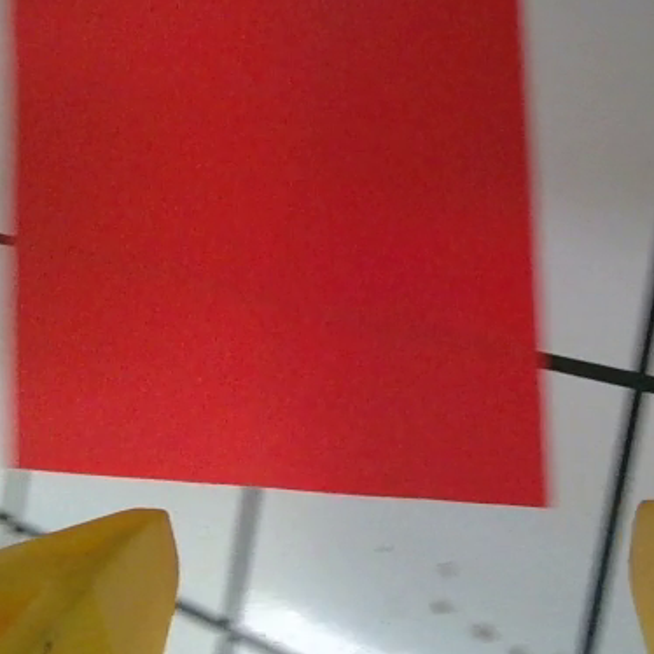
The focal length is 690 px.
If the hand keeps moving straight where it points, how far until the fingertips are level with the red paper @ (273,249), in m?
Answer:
Estimated 0.119 m.
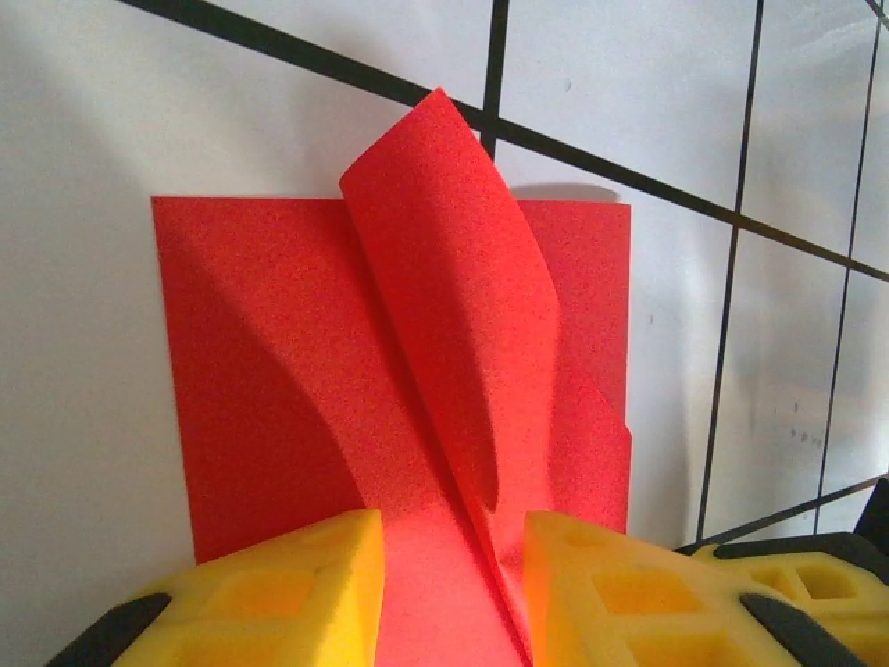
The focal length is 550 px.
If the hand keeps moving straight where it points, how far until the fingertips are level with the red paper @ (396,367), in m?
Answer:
Estimated 0.014 m.
